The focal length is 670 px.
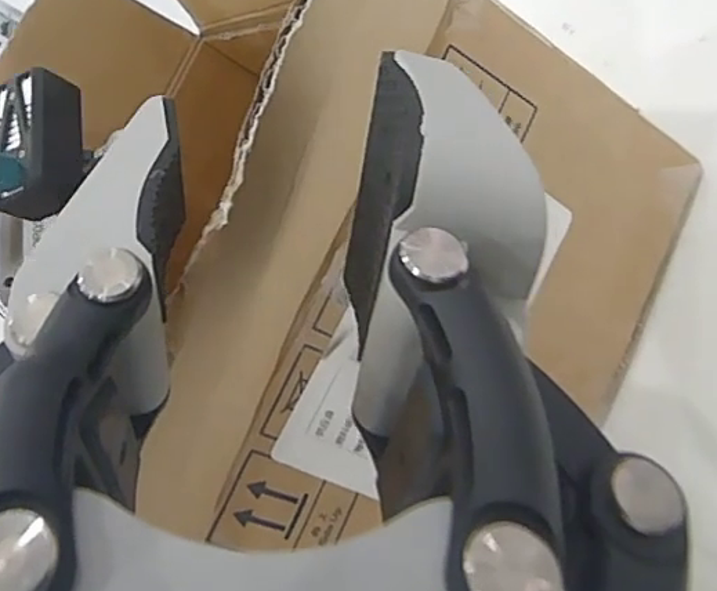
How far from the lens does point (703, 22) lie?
1.055 feet

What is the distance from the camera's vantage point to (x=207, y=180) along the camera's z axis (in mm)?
406

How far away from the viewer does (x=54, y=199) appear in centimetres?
29.1

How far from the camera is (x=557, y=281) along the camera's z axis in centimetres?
27.9

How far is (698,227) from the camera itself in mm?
301

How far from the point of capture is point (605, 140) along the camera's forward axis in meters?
0.275

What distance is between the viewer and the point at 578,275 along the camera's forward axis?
0.929ft

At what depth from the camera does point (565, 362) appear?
29.1cm

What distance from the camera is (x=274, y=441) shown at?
0.735ft
